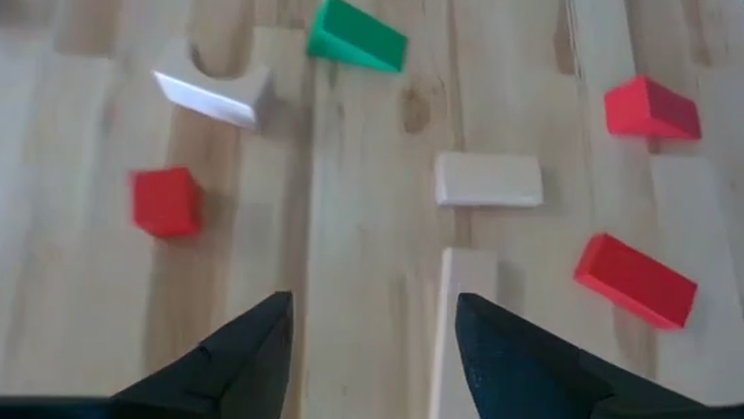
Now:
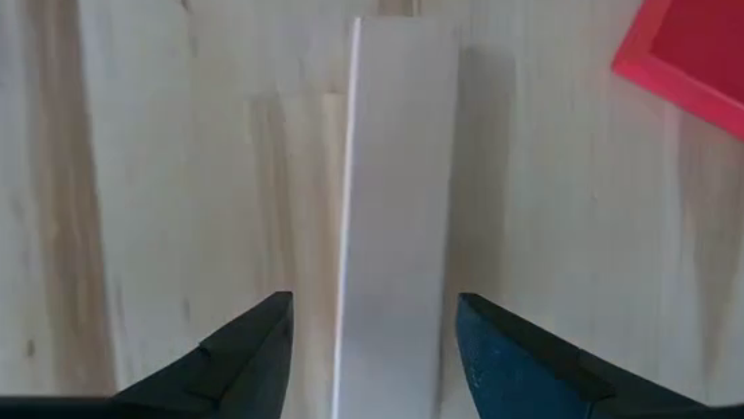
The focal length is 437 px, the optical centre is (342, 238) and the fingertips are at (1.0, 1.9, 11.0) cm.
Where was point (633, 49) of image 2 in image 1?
[582, 270]
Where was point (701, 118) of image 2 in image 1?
[623, 308]
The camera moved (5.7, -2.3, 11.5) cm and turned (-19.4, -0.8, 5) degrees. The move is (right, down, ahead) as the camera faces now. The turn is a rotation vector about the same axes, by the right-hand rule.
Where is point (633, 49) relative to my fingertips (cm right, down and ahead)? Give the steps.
Same point in image 1: (582, 270)
Lens distortion: small
Without the rotation = (582, 270) rotated by (19.4, 0.8, -5) degrees = (596, 96)
Disparity in y = 96 - 49 = 47 px
Pixels from centre = 96 - 238 = -142 px
Depth = (focal length · move down - pixels from centre · move ahead) / disparity = (437 · (-2.3) - (-142) · 11.5) / 47 = (-1005.1 - (-1633)) / 47 = 627.9 / 47 = 13.4 cm
Right of the camera = (x - centre x) · depth / focal length = (633 - 342) · 13.4 / 437 = 8.9 cm
Down from the camera = (y - centre y) · depth / focal length = (49 - 238) · 13.4 / 437 = -5.8 cm
Offset = (right, down, depth) - fingertips = (8.9, -5.8, 13.4) - (1.0, 1.9, 11.0) = (7.9, -7.7, 2.4) cm
Between the fingers? no
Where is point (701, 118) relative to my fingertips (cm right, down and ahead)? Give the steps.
Same point in image 1: (623, 308)
Lens distortion: small
Without the rotation = (623, 308) rotated by (19.4, 0.8, -5) degrees = (634, 133)
Disparity in x = 634 - 701 = -67 px
Pixels from centre = 634 - 342 = 292 px
Depth = (focal length · move right - pixels from centre · move ahead) / disparity = (437 · 5.7 - 292 · 11.5) / (-67) = (2490.9 - 3358) / (-67) = -867.1 / (-67) = 12.9 cm
Right of the camera ≈ 10.8 cm
Down from the camera ≈ -3.6 cm
Offset = (right, down, depth) - fingertips = (10.8, -3.6, 12.9) - (1.0, 1.9, 11.0) = (9.8, -5.5, 1.9) cm
Between the fingers? no
